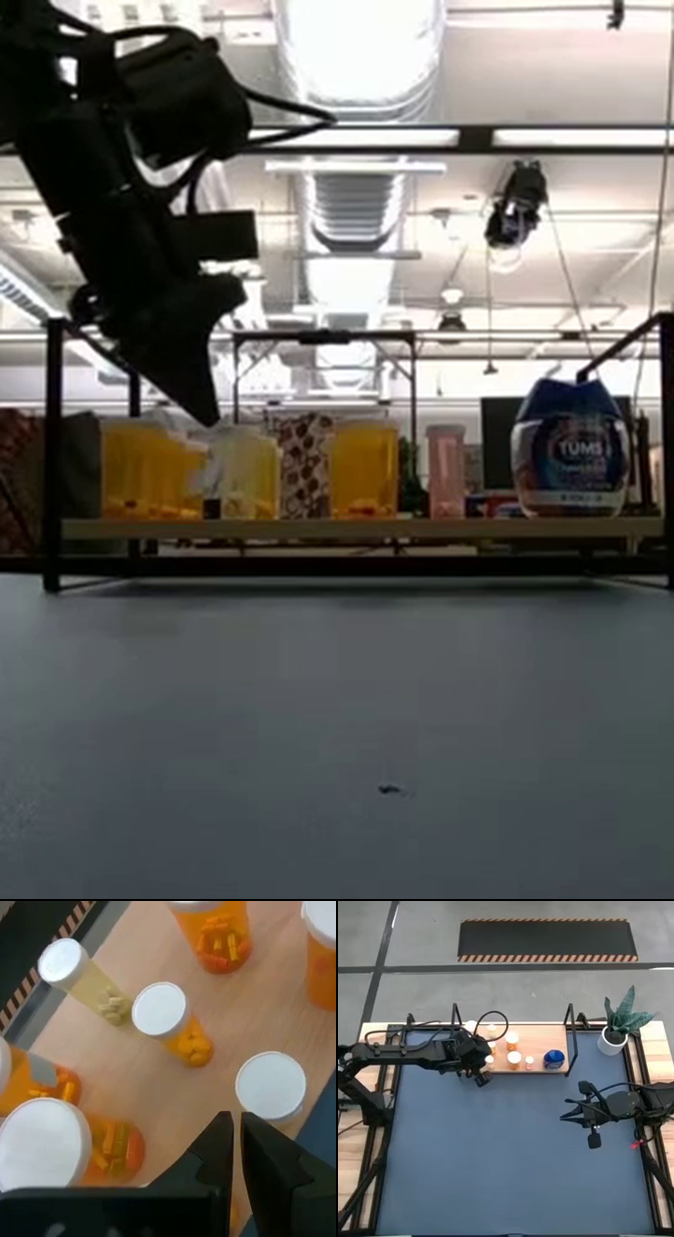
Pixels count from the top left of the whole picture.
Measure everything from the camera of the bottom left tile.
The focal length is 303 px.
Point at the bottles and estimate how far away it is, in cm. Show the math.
Position in the image: (267, 1084)
Opposite edges: (236, 1078), (305, 1092)
Size in pixels = √((305 − 236)² + (1092 − 1078)²) = 70 px
Actual size ≈ 2.8 cm
Depth = focal length × actual size ÷ size in pixels = 303 × 2.8 ÷ 70 = 12.1 cm
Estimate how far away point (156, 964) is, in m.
0.218
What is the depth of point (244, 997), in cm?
19.5
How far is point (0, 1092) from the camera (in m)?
0.146
